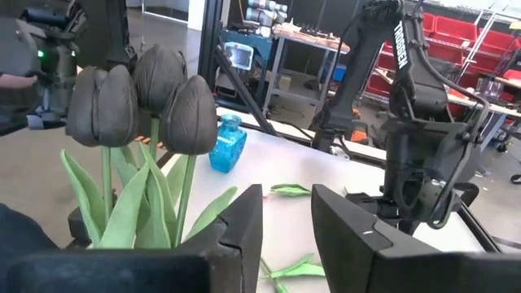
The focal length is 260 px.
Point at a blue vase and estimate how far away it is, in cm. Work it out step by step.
Position in the image: (228, 146)
Edge pixels: (219, 170), (238, 116)
Span in pixels = sqrt((238 - 219)^2 + (170 - 116)^2) = 57 px
Physical span ≈ 13.0 cm
Distance = focal length * physical span / span in pixels = 260 * 13.0 / 57 = 59.3 cm
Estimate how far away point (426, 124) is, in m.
0.365
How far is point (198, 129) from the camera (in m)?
0.141
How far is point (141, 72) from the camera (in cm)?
16.0
